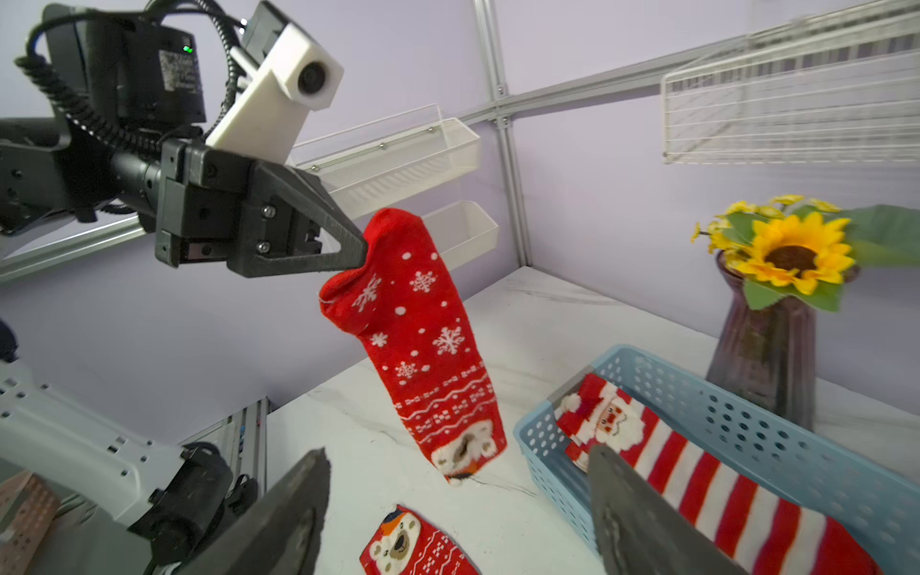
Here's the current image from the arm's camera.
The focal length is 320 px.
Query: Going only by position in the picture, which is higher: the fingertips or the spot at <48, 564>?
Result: The fingertips.
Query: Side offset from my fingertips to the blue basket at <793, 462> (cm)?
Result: 32.8 right
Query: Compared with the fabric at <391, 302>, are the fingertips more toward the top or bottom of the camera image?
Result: Bottom.
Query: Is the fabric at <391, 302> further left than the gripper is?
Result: Yep.
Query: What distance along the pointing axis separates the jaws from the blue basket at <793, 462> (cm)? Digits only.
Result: 14.6
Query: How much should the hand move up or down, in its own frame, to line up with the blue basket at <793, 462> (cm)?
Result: 19.9 down
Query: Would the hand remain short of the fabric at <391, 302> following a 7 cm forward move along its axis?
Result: Yep.
